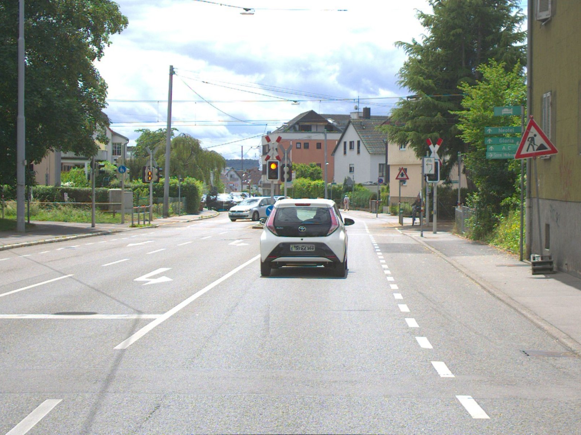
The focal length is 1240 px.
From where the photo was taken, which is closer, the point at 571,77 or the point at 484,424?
the point at 484,424

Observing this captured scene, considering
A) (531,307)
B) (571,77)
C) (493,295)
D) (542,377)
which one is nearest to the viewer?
(542,377)

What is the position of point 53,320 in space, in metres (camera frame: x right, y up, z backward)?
(-2.88, -1.25, -15.09)

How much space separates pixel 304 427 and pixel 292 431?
0.56 feet

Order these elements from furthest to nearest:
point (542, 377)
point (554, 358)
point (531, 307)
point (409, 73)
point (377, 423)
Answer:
point (409, 73), point (531, 307), point (554, 358), point (542, 377), point (377, 423)

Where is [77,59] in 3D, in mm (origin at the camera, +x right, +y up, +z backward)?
(-8849, 6536, -51675)

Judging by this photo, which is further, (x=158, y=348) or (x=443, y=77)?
(x=443, y=77)

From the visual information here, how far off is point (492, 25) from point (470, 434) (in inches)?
2456

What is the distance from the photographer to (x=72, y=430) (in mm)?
7948

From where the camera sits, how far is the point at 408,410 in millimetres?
9017

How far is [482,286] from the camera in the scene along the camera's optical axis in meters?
21.5

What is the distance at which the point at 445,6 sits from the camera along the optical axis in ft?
241

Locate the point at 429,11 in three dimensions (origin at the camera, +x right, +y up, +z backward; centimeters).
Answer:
(774, 1145, -6928)

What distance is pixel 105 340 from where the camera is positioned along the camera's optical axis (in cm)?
1298

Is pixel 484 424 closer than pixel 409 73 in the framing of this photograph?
Yes

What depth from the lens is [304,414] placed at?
8.72 meters

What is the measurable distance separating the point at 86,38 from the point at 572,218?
29.6m

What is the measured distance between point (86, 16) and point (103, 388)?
139 ft

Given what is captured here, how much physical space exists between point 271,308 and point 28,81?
32408 mm

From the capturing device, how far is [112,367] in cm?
1099

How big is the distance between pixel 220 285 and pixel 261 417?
12053 millimetres

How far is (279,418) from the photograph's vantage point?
8505 mm

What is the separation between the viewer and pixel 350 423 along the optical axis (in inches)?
336
